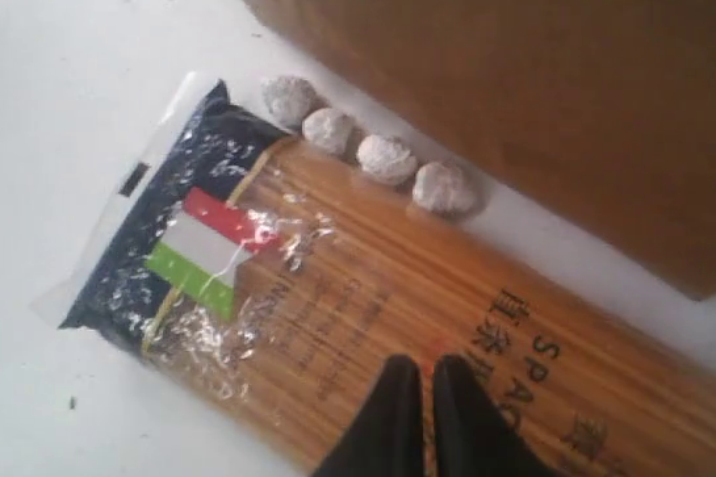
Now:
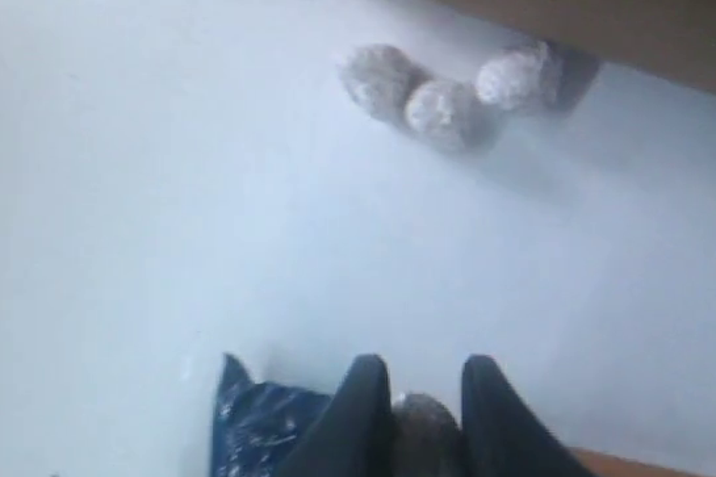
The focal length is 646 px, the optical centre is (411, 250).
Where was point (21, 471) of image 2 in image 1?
out of view
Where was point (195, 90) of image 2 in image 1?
[157, 81]
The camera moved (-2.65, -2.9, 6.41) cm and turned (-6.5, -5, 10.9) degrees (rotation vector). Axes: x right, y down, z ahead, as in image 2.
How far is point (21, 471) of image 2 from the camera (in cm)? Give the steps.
Same point in image 1: out of view, so can't triangulate
Depth by eye ≈ 19.0 cm
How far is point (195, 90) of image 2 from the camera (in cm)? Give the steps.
Same point in image 1: (157, 81)
Lens distortion: small
Without the rotation = (157, 81) rotated by (6.5, 5, -10.9) degrees = (179, 54)
Disparity in y = 54 - 90 = -36 px
Pixels from centre = 54 - 250 = -196 px
Depth = (focal length * move down - pixels from centre * move ahead) / disparity = (646 * (-2.9) - (-196) * 6.41) / (-36) = (-1873.4 - (-1256.36)) / (-36) = -617.04 / (-36) = 17.1 cm
